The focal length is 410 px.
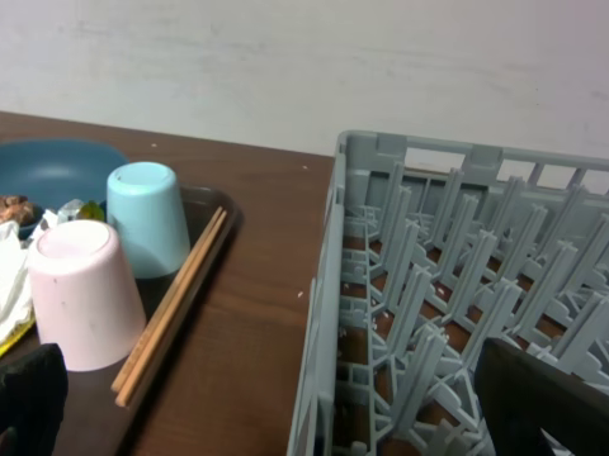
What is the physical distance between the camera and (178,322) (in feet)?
1.01

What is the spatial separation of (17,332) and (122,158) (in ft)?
0.70

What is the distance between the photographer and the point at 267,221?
45.5cm

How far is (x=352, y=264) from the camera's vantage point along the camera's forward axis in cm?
38.6

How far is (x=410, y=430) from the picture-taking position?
10.46 inches

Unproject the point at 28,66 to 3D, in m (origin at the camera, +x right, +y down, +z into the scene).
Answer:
(-0.433, -0.255, 0.604)

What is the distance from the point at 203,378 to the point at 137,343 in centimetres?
5.3

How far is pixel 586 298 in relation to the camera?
380 millimetres

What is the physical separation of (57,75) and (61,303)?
0.52 meters

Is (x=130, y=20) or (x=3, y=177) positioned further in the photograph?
(x=130, y=20)

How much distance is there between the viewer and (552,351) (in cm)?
31.7

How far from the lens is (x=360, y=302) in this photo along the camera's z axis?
0.35m

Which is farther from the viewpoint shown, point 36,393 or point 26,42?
point 26,42

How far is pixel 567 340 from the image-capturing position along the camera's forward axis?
304 millimetres

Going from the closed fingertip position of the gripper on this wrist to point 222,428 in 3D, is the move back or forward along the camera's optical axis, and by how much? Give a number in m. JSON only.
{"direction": "forward", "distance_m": 0.159}

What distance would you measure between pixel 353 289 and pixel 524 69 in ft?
1.20

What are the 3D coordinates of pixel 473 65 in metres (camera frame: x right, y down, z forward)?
(0.209, -0.203, 0.529)

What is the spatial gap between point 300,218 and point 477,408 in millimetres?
257

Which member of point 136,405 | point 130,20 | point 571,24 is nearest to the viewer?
point 136,405

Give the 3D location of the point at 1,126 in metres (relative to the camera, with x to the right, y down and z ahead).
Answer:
(-0.474, -0.160, 0.600)

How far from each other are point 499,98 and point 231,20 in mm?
361

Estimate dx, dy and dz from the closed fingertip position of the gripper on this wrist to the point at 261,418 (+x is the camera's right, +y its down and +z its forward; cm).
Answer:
(-1.9, 8.8, 16.8)

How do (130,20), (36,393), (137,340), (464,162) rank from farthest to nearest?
(130,20)
(464,162)
(137,340)
(36,393)

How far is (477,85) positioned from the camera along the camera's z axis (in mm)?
540

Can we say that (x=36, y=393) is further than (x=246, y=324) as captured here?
No

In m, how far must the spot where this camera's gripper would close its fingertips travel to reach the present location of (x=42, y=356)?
0.05

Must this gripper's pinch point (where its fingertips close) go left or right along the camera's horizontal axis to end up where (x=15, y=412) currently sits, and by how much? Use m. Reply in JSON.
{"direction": "left", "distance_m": 0.047}
